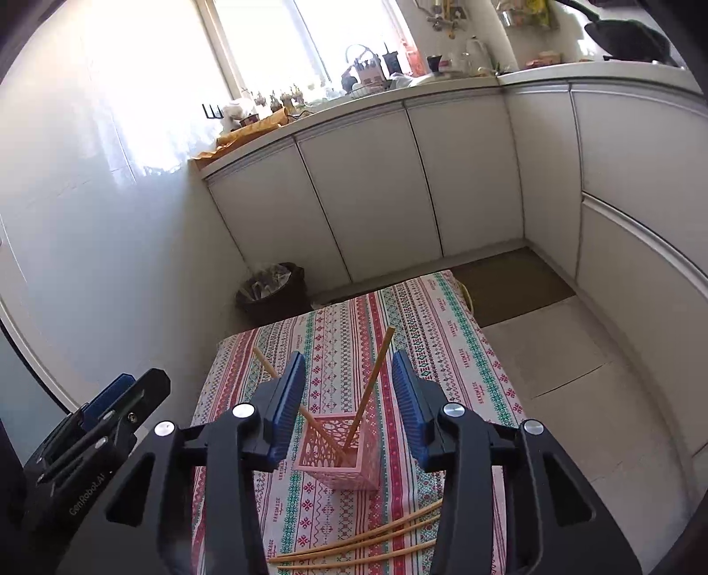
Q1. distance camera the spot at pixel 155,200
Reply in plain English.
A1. 25 inches.

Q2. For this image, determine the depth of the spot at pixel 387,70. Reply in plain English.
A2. It's about 42 inches away.

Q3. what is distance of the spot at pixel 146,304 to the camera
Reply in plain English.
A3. Roughly 22 inches.

